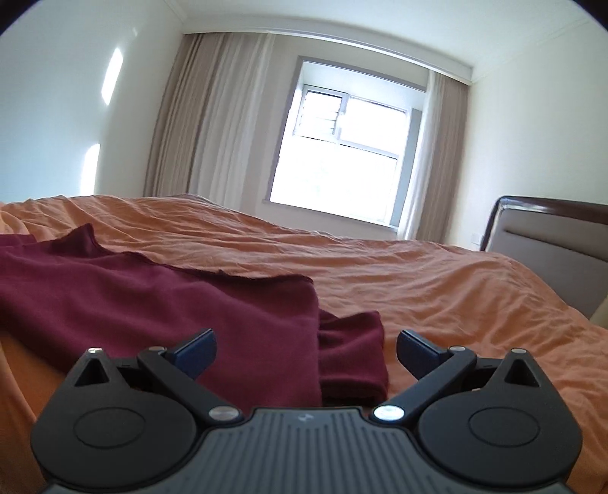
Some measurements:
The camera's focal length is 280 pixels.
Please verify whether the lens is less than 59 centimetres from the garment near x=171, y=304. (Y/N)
Y.
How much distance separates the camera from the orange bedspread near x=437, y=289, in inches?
20.2 inches.
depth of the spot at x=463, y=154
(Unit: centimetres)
244.0 centimetres.
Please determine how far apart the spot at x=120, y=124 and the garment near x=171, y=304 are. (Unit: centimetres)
259.9 centimetres.
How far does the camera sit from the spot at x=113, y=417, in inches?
1.8 inches.
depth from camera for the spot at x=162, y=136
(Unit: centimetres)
250.0 centimetres.
